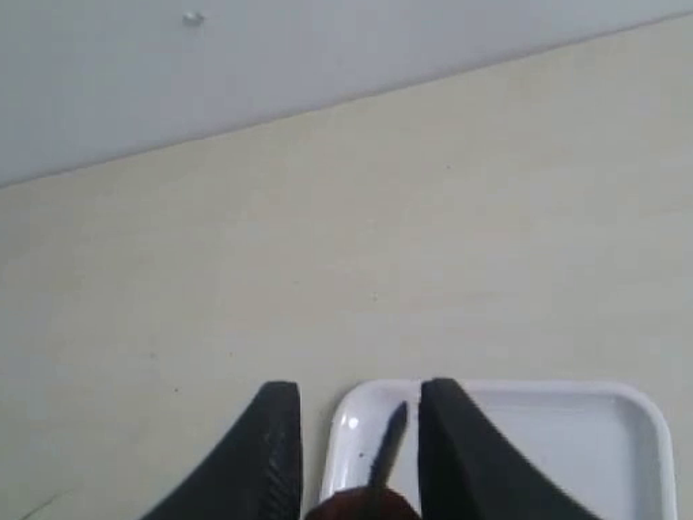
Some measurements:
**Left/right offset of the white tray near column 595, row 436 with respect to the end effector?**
13.1 cm to the right

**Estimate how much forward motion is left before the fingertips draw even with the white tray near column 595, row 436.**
about 20.2 cm

